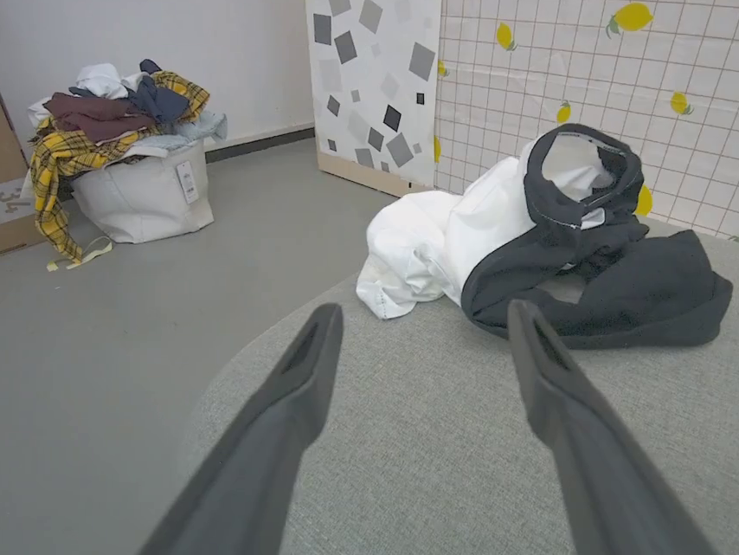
For the garment located at column 100, row 116, the width is 105 mm.
From the lens, the garment located at column 100, row 116 is about 997 mm away.
